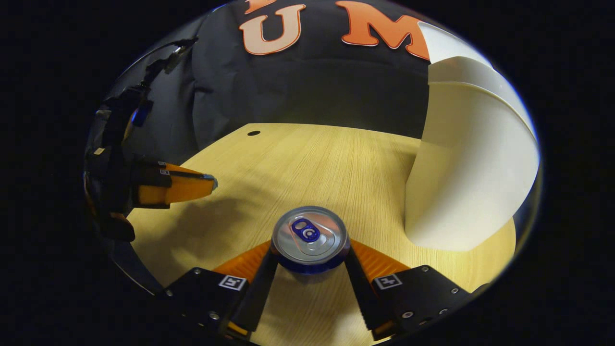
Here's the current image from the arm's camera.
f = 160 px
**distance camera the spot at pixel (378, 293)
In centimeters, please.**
5.9

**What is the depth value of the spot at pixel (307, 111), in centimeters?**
57.6

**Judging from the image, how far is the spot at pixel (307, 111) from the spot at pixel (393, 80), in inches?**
14.6

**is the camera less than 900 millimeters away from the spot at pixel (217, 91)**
Yes.

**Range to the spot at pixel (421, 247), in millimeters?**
180

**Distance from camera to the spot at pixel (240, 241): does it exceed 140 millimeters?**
Yes.

